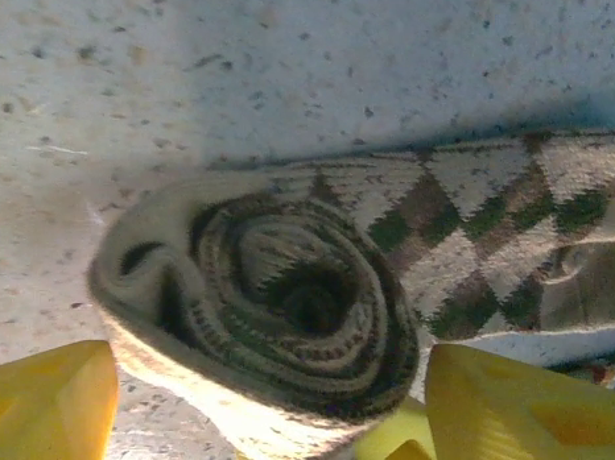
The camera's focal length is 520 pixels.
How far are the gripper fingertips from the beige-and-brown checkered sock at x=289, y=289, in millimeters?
Approx. 15 millimeters

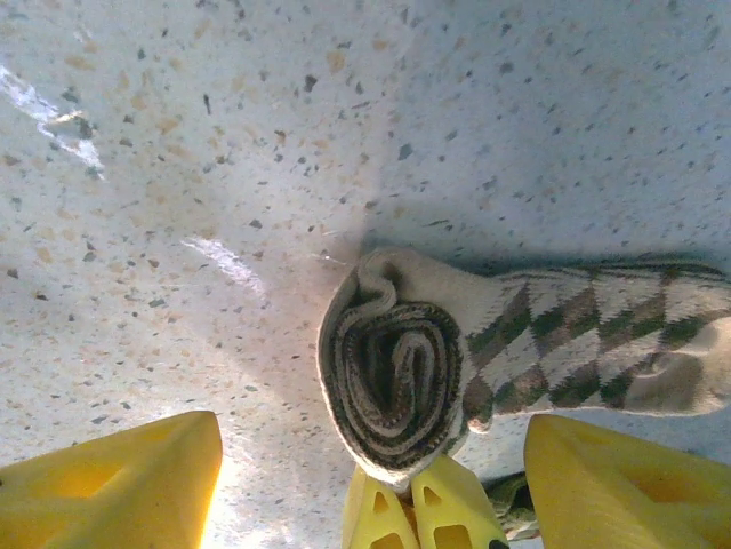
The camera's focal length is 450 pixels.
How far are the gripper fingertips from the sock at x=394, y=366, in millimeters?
Approx. 34 millimeters

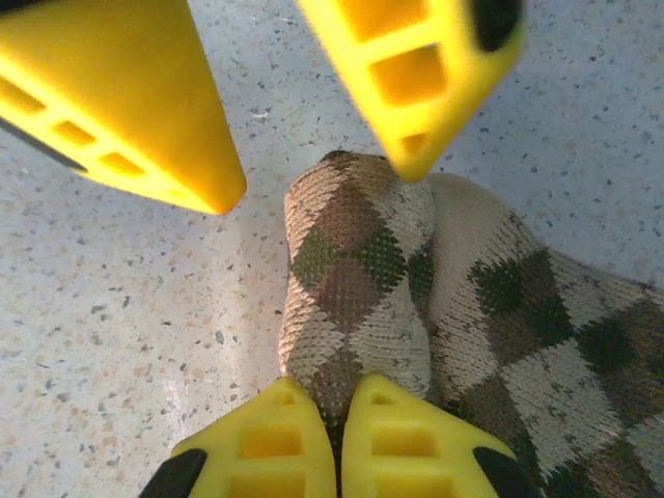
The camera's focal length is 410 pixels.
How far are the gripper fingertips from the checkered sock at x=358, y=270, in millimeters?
Approx. 31 millimeters

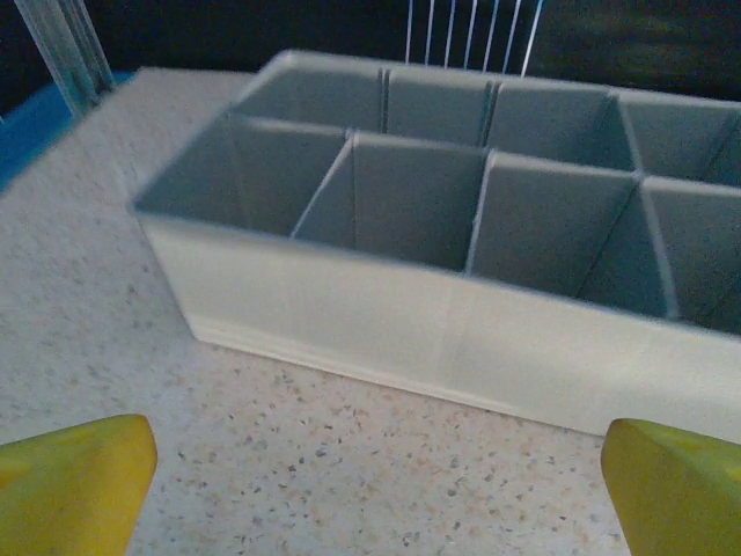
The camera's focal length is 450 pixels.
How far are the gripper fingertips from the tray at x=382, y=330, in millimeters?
Approx. 79 millimeters

